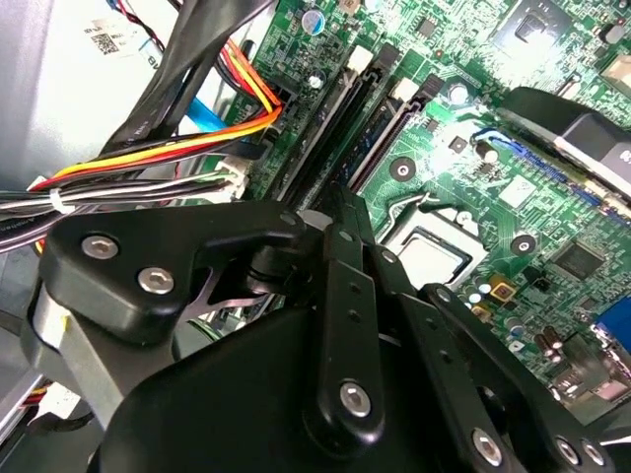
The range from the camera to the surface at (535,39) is 15.0 centimeters.
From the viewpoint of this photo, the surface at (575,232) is 19.0 centimeters away.
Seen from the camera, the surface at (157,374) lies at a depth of 6.3 centimeters.
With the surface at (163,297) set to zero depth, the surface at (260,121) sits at 6.6 centimeters.
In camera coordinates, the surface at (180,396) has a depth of 5.9 centimeters.
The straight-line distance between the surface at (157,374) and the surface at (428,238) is 15.3 centimeters.
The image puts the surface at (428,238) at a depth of 19.1 centimeters.
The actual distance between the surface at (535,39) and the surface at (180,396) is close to 17.2 centimeters.
